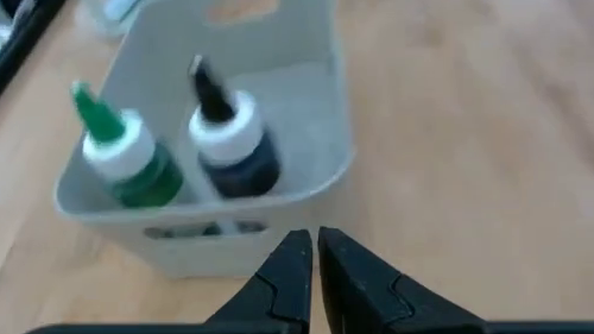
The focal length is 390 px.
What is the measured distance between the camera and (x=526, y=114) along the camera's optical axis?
0.258 meters

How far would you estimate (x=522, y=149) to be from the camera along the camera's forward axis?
0.793ft

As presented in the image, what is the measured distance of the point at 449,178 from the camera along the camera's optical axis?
0.238 m

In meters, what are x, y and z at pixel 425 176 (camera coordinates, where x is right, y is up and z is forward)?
(0.079, -0.006, 0.242)

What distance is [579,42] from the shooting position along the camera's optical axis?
11.43 inches

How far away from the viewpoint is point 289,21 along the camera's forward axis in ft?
0.980

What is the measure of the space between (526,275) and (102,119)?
21.1 centimetres

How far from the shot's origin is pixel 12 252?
264mm

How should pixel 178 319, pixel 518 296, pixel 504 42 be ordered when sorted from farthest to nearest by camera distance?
pixel 504 42 → pixel 178 319 → pixel 518 296

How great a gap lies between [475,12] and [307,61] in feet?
0.495

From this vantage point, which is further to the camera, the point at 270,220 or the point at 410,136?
the point at 410,136

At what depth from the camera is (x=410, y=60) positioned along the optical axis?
12.35 inches

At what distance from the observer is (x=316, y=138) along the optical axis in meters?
0.274

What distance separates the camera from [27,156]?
0.332m

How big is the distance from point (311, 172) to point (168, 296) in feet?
0.385

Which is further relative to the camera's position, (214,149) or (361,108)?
(361,108)

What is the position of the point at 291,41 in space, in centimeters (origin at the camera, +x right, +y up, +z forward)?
(-0.5, 10.1, 31.1)

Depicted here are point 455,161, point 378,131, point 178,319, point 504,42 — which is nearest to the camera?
point 178,319

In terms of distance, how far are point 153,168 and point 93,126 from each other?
1.24 inches

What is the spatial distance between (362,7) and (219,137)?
27.9 centimetres

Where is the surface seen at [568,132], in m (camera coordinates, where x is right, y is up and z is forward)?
(0.165, 0.021, 0.243)

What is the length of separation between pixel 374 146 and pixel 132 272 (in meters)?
0.178
